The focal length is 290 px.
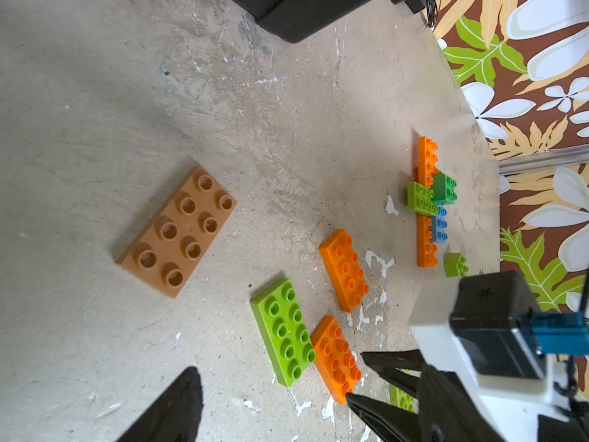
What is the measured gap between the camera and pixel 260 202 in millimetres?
209

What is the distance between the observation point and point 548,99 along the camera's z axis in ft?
1.94

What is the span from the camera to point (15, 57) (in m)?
0.13

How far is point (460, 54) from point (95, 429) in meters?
0.70

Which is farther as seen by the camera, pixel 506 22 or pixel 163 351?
pixel 506 22

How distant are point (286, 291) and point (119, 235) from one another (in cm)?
10.4

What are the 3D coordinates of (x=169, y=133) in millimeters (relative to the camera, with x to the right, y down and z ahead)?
(-70, -46, 169)

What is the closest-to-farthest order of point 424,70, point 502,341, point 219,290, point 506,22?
point 502,341, point 219,290, point 424,70, point 506,22

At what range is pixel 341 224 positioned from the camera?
0.27 metres

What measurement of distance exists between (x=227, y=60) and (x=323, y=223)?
0.14 meters

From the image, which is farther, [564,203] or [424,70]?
[564,203]

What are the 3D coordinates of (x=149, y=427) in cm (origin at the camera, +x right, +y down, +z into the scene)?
(-3.4, 4.6, 7.1)

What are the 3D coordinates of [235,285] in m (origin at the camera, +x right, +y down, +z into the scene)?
(-0.037, 0.039, 0.192)

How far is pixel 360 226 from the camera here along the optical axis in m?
0.29

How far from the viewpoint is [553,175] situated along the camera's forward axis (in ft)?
2.42

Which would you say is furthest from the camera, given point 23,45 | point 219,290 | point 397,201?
point 397,201

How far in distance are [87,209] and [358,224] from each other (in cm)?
21.8

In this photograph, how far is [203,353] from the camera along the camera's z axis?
175mm

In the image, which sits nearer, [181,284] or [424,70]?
[181,284]

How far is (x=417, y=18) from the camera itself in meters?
0.43

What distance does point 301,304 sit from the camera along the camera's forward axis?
0.760ft

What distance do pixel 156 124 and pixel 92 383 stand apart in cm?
12.2

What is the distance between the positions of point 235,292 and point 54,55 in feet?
0.47
